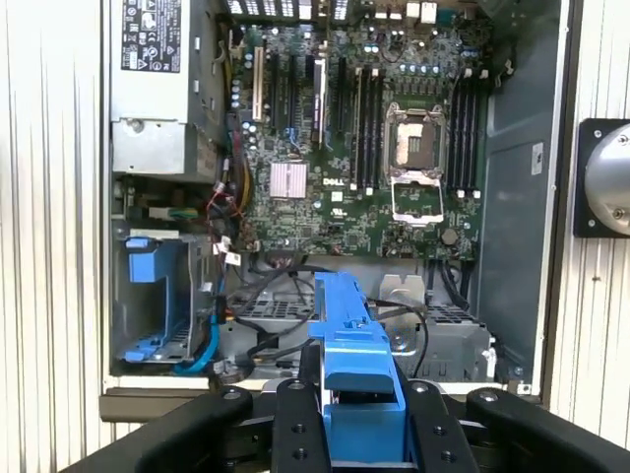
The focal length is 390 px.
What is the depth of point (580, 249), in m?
0.545
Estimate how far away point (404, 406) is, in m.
0.107
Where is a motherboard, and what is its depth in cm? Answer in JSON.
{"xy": [355, 118], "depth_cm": 49.1}
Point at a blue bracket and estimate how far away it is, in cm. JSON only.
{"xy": [364, 429], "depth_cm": 10.6}
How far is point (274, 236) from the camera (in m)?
0.505
